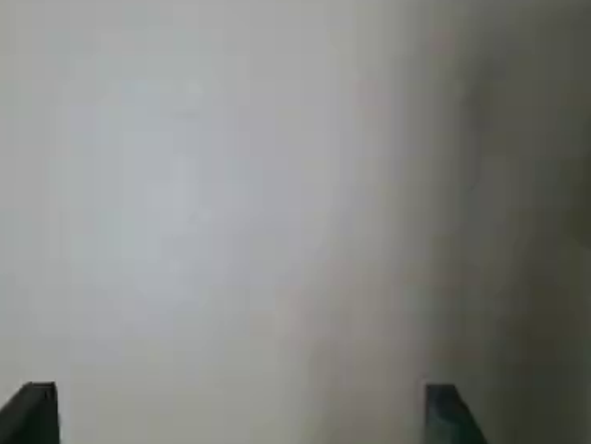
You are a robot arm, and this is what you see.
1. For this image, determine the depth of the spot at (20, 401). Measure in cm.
about 12.8 cm
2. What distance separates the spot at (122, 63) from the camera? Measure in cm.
about 56.8 cm
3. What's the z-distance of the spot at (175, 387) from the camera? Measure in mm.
about 658 mm
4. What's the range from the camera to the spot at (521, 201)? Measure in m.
about 0.600 m
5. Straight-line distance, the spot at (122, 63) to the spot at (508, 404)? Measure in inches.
about 20.4 in
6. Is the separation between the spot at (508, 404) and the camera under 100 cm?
yes
